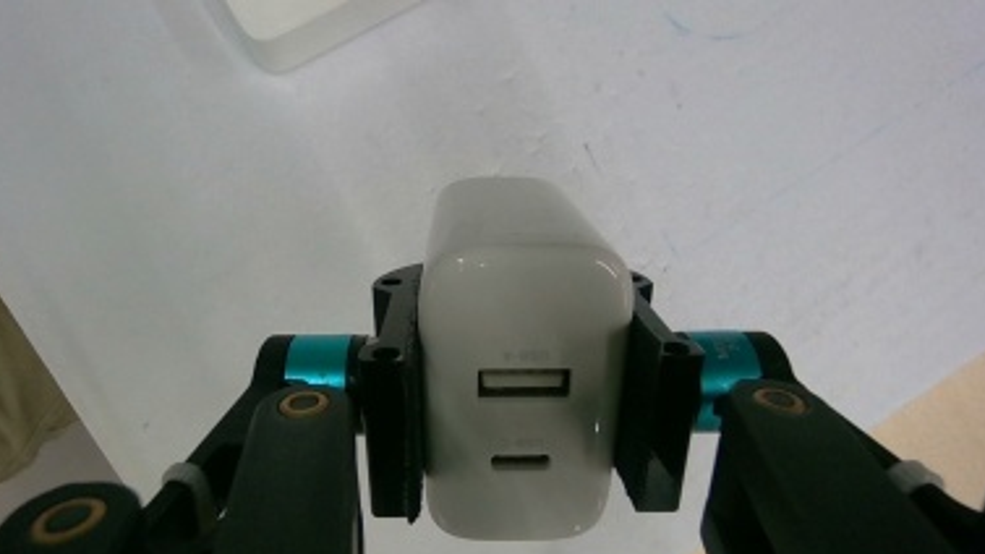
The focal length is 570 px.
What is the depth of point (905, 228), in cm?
27.3
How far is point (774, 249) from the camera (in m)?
0.263
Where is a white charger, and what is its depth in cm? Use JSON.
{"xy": [526, 283], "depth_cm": 8.4}
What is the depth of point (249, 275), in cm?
23.2
